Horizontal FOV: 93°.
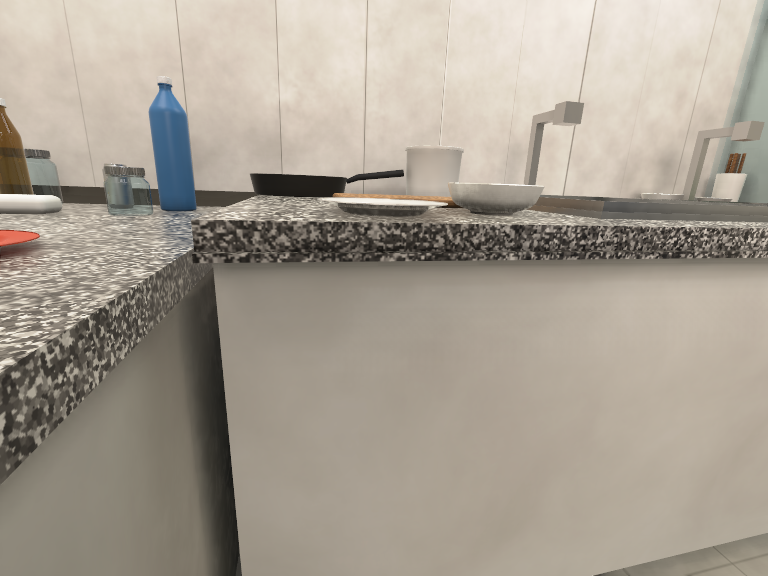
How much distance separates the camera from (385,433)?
0.61 meters

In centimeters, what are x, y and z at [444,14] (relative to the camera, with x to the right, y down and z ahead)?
(21.7, -98.0, 129.8)

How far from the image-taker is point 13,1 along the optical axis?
40.81 inches

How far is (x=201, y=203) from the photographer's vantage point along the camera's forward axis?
1.66 meters

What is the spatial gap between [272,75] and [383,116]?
403mm

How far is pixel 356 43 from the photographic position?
1260 mm

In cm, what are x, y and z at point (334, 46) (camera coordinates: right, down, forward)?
(-17.1, -83.2, 124.8)

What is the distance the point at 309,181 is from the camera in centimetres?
102.6

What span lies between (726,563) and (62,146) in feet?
7.43

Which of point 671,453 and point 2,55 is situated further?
point 2,55

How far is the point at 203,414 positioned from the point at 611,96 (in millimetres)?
1866

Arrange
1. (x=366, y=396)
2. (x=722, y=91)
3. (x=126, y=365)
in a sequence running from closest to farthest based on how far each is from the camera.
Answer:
1. (x=126, y=365)
2. (x=366, y=396)
3. (x=722, y=91)

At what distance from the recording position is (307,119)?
1291 millimetres

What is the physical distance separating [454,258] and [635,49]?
5.574 feet

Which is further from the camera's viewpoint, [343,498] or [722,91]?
[722,91]

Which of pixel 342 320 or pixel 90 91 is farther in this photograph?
pixel 90 91

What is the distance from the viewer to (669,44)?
1.52m

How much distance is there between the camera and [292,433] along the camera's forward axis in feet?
1.88

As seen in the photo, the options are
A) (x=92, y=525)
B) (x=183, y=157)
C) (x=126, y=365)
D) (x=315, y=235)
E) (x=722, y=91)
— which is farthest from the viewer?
(x=722, y=91)

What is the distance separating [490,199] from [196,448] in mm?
599

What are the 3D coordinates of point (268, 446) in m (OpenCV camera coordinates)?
(-0.181, 0.249, 0.568)

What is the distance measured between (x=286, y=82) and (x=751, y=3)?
2006 mm

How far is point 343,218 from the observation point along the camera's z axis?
46.0 cm
